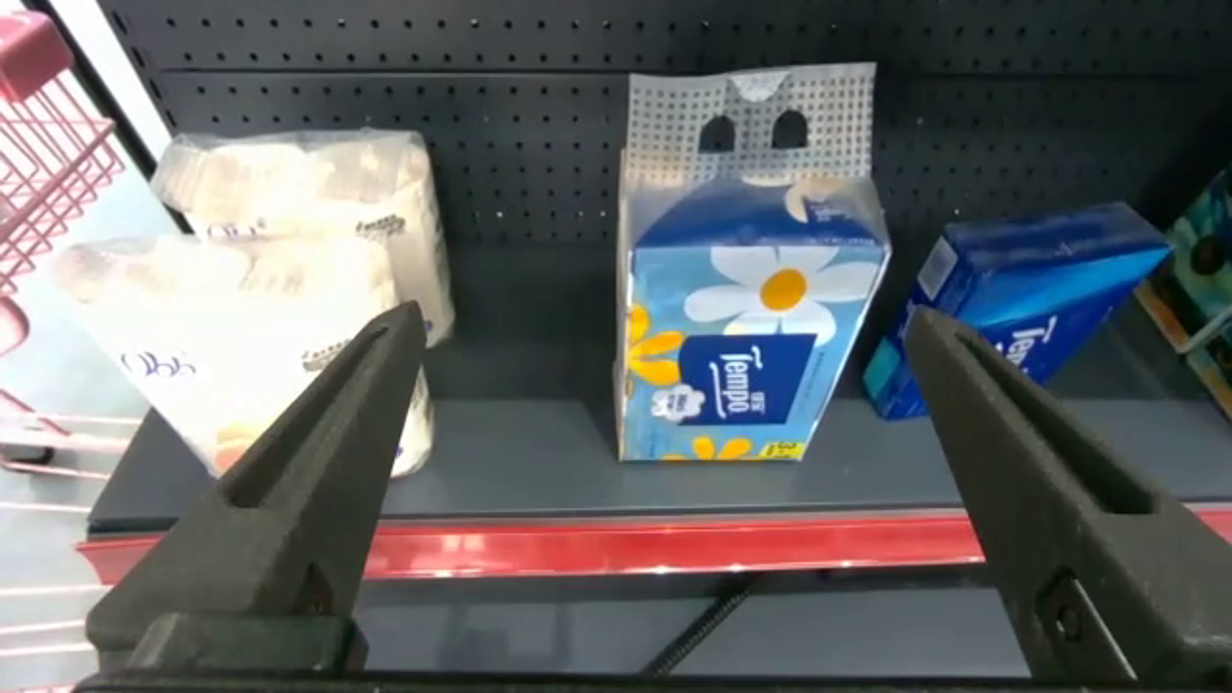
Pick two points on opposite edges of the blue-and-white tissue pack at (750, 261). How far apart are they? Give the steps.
True span ≈ 13.8 cm
Edge pixels: (618, 261), (886, 261)
Apparent span = 886 − 618 = 268 px
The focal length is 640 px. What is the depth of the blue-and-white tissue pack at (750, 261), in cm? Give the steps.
Depth = focal length × true span / apparent span = 640 × 13.8 / 268 = 33.0 cm
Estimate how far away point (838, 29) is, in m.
0.491
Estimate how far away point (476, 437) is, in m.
0.474
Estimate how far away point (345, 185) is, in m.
0.429
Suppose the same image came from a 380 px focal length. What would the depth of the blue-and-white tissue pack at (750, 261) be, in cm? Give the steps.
Depth = focal length × true span / apparent span = 380 × 13.8 / 268 = 19.6 cm
